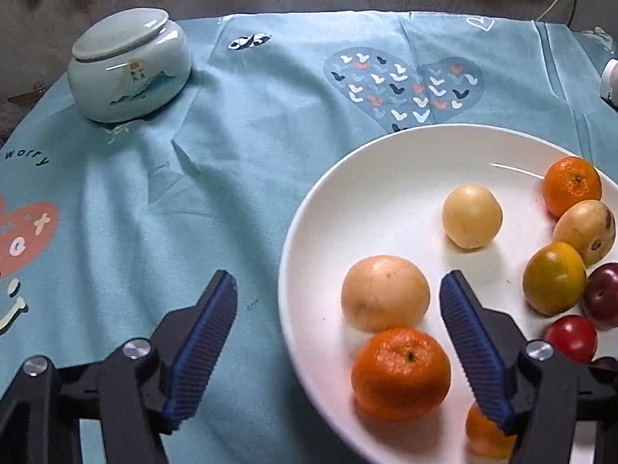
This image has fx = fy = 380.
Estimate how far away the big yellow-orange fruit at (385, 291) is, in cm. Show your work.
Real span ≈ 4.4 cm
Endpoints: (341, 299), (428, 285)
Span in the image = √((428 - 341)² + (299 - 285)²) = 88 px
Distance from the camera = focal length × real span / span in the image = 380 × 4.4 / 88 = 19.0 cm
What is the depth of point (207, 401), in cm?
16.0
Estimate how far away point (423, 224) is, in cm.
24.3
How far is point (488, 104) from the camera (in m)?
0.351
